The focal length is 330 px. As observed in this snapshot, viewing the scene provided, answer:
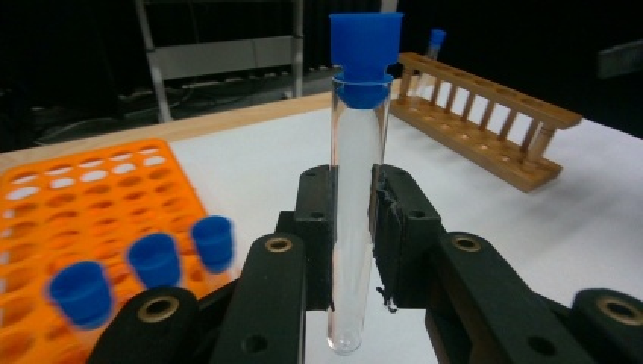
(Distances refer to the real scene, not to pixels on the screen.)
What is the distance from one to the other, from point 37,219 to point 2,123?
1.385 meters

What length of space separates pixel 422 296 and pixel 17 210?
0.905 ft

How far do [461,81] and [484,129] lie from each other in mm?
85

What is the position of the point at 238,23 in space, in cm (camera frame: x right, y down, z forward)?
(-47.0, -90.5, 185.9)

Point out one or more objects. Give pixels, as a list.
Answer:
- clear test tube (357,220)

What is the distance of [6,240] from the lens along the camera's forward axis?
7.98 inches

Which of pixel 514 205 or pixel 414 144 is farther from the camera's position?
pixel 414 144

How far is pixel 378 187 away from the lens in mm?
84

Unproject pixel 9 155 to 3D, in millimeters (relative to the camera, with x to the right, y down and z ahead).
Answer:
(-374, -33, 392)

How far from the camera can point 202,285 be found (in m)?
0.186

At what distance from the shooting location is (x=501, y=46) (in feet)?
3.654

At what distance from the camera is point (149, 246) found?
114mm

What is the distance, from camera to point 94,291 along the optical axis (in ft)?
0.337

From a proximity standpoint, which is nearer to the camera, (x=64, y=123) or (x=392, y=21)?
(x=392, y=21)

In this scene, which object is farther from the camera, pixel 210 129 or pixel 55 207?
pixel 210 129

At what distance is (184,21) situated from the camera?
1.674 meters

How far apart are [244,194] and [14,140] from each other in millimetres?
1433

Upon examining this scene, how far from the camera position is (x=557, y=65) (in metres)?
0.975
